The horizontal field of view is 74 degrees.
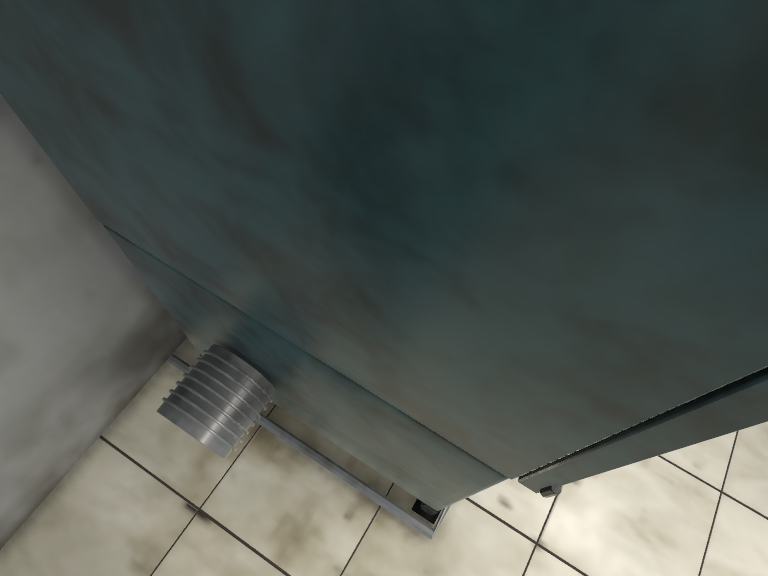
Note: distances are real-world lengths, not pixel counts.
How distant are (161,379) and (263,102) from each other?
4.418ft

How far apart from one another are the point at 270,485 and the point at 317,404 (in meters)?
0.491

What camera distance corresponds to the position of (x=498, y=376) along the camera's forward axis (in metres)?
0.451

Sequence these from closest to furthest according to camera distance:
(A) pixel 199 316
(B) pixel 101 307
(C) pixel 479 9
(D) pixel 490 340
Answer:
(C) pixel 479 9 → (D) pixel 490 340 → (A) pixel 199 316 → (B) pixel 101 307

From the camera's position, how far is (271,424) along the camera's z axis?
1399 millimetres

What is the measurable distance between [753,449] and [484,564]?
34.67 inches

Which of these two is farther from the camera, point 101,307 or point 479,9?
point 101,307

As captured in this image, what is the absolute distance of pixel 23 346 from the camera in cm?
99.3

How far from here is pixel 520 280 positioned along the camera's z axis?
0.323 m

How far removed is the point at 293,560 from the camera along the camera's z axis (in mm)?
1288

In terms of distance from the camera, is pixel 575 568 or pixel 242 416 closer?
pixel 242 416

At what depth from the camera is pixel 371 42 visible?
24.1cm

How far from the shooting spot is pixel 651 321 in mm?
285

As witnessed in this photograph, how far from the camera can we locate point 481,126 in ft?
0.801

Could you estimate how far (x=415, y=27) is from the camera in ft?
0.728

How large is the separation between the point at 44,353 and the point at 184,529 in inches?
22.92

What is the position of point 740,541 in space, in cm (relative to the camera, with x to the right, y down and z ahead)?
(96.6, 68.7, 137.3)

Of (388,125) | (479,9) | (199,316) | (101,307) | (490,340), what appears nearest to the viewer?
(479,9)

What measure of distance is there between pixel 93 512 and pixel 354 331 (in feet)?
3.820

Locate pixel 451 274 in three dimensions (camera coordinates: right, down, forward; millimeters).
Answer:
(48, -10, 362)

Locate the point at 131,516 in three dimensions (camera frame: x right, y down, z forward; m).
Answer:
(-0.654, 0.592, 1.312)

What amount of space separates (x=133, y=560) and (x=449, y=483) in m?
0.889

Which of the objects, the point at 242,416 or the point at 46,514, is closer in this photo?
the point at 242,416
